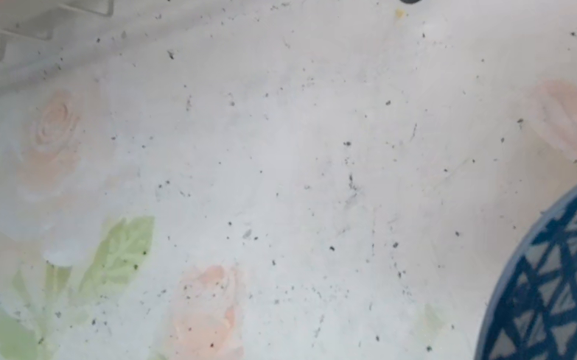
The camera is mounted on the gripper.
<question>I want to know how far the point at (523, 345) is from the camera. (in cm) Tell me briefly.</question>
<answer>About 11.3cm from the camera.</answer>
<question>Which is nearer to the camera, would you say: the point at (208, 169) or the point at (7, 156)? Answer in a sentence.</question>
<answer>It's the point at (208, 169).</answer>
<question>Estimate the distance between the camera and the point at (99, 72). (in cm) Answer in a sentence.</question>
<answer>The depth is 30.5cm.</answer>
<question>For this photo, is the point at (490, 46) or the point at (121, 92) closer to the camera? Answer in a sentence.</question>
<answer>The point at (490, 46) is nearer.</answer>
